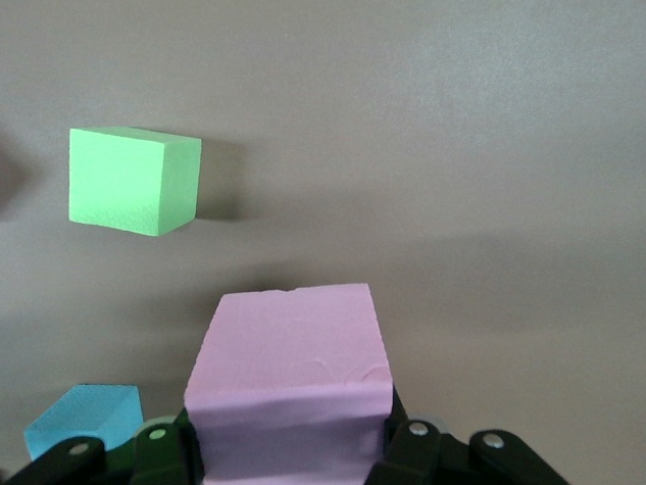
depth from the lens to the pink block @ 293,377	11.4cm
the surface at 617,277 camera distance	28.1cm
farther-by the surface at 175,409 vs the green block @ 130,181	10.8cm
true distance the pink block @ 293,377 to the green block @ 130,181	18.3cm
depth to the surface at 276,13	26.1cm
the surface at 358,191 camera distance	28.6cm
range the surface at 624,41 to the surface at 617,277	15.7cm
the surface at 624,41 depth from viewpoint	24.5cm
